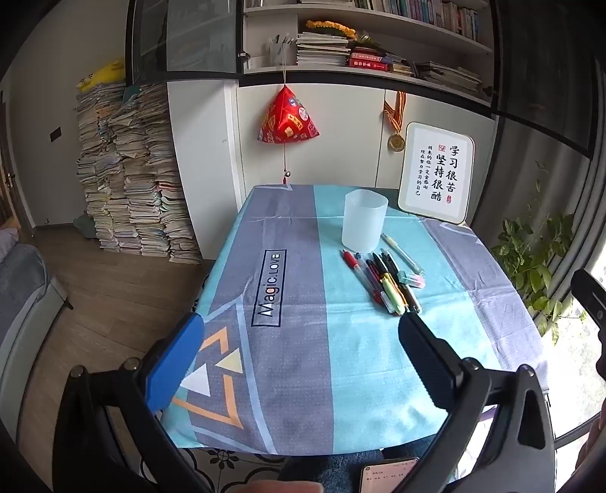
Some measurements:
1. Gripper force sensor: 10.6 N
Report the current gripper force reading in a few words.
10.6 N
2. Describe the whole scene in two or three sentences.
A table covered with a striped cloth holds a translucent cup, a loose pile of pens and a board with Chinese writing. Behind it are cupboards with a hanging ornament and a medal, below a shelf of books and papers. Tall stacks of paper stand against the wall on the left, and a leafy plant grows on the right.
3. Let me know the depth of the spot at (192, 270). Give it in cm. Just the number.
113.4
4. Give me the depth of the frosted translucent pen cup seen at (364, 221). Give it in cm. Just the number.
37.9
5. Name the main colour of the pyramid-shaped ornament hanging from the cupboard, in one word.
Red
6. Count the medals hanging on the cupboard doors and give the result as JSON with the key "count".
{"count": 1}
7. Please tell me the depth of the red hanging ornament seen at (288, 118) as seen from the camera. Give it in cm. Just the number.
60.9
